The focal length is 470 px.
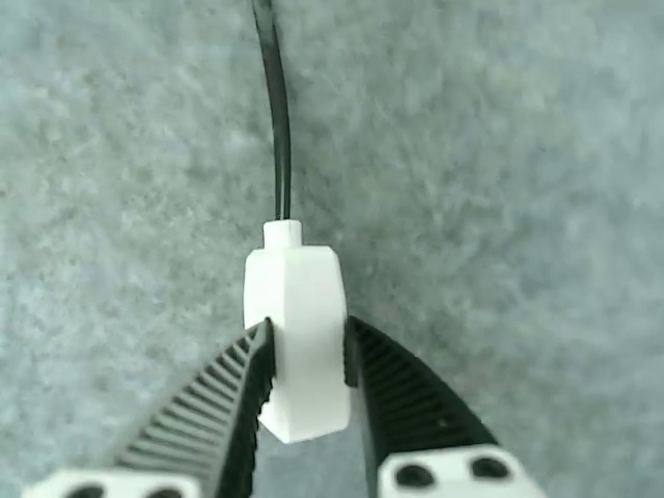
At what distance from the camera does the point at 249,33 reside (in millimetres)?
138

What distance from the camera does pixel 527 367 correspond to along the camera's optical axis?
0.154 metres

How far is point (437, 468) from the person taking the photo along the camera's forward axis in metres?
0.074

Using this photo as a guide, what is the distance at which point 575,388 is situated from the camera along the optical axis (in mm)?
155

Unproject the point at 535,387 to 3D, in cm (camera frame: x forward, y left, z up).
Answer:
(15.4, -6.8, -4.5)

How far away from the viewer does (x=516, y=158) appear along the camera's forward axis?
14.6cm

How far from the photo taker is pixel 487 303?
0.151 m

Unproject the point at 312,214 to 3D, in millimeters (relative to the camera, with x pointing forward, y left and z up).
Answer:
(144, 5, 11)

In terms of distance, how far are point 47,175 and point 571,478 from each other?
7.62 inches

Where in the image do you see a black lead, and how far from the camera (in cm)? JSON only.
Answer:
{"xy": [278, 125], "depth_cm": 13.8}

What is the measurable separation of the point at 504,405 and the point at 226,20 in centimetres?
14.8

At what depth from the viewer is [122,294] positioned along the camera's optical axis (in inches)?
5.66

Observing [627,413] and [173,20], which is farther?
[627,413]

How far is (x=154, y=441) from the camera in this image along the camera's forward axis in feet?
0.268

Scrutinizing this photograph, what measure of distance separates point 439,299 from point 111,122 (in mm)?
113

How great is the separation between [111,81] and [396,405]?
120 millimetres
